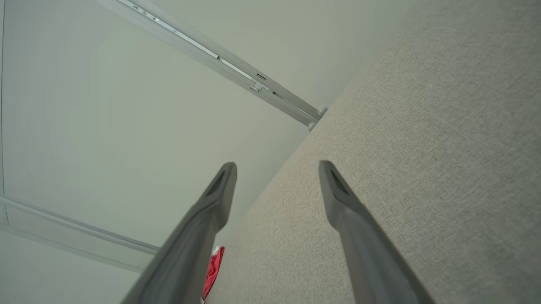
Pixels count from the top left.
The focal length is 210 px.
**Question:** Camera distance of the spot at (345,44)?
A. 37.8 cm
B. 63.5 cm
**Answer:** B

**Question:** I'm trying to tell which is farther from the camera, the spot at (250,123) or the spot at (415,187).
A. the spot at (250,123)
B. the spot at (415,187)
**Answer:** A

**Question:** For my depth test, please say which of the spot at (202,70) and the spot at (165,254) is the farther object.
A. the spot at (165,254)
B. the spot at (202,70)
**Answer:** B

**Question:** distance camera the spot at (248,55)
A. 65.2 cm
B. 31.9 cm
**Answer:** A

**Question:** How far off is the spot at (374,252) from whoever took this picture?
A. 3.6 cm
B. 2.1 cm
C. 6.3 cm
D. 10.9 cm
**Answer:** C

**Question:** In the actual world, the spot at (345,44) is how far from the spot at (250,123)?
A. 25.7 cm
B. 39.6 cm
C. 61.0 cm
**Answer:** B

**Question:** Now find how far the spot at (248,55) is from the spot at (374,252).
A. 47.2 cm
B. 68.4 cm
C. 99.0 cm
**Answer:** B

